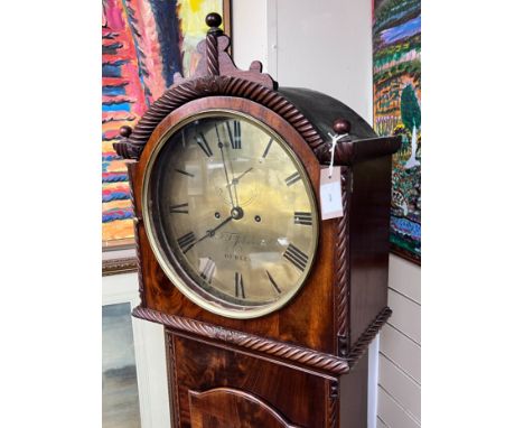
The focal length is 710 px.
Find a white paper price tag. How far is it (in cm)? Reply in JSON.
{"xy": [330, 194], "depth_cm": 105.1}
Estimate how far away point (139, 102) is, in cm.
156.4
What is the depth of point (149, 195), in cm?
122.2
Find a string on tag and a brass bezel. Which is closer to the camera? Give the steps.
String on tag: pixel (333, 148), depth ≈ 103.6 cm
Brass bezel: pixel (167, 264), depth ≈ 123.4 cm
Comparison: 103.6 < 123.4
Closer: string on tag
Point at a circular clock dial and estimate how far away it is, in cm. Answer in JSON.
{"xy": [230, 214], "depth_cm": 116.8}
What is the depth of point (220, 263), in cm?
120.8
